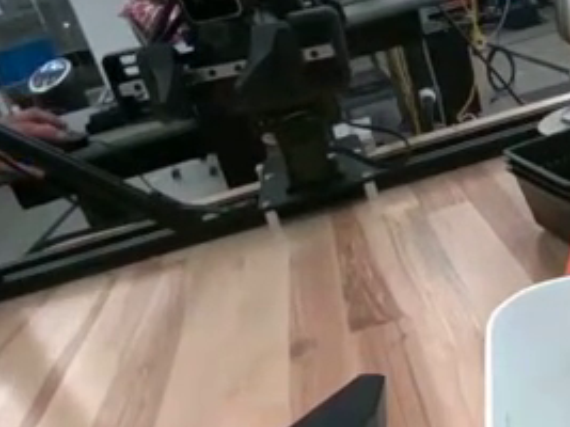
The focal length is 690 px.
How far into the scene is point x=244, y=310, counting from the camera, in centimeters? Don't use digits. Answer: fifty-five centimetres
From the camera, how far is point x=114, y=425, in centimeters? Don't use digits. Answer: forty-six centimetres
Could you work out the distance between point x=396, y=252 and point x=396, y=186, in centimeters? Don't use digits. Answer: sixteen centimetres
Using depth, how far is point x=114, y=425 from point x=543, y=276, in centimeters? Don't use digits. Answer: thirty centimetres
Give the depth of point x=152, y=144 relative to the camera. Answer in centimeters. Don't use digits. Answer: one hundred seventeen centimetres
